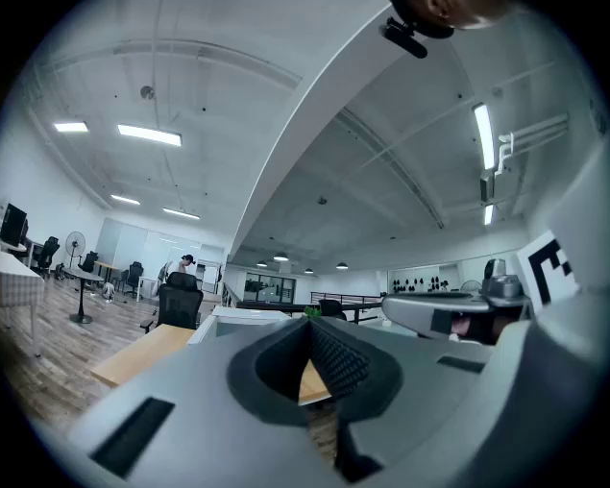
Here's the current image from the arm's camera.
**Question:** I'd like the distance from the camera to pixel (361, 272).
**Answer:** Depth: 546.4 cm.

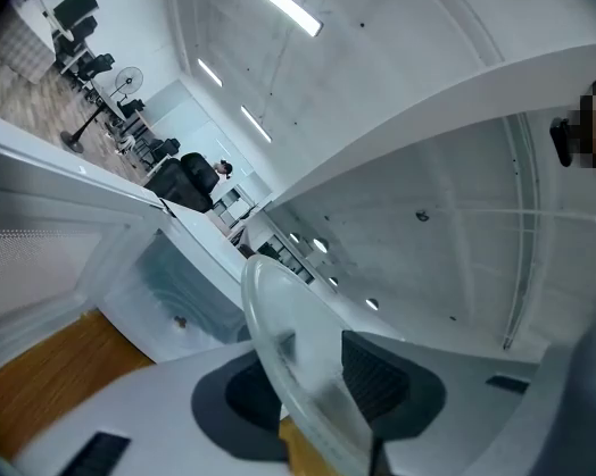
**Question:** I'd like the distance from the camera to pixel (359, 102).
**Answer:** Depth: 190.8 cm.

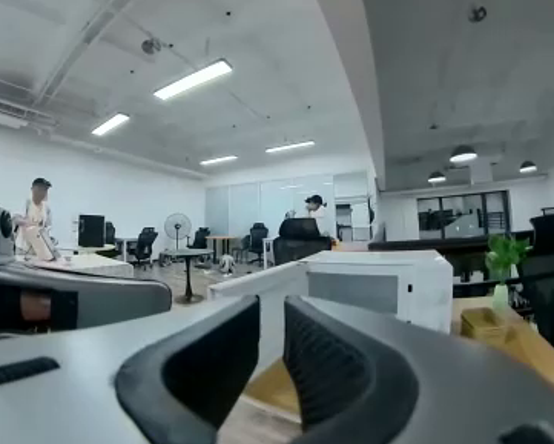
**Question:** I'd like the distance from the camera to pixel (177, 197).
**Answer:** Depth: 546.5 cm.

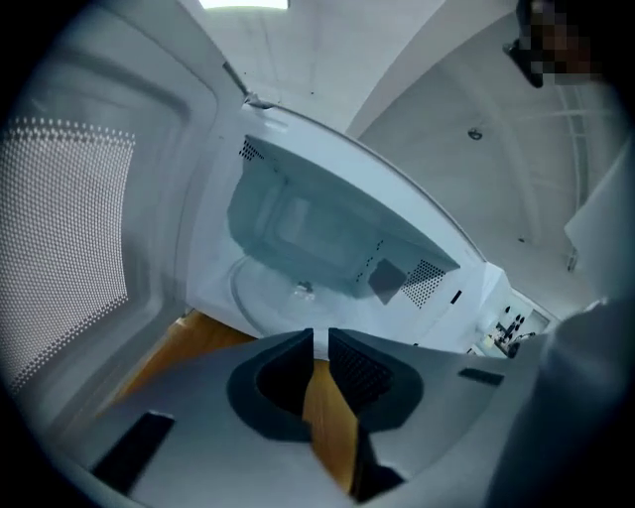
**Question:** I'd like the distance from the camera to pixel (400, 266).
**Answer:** Depth: 25.4 cm.

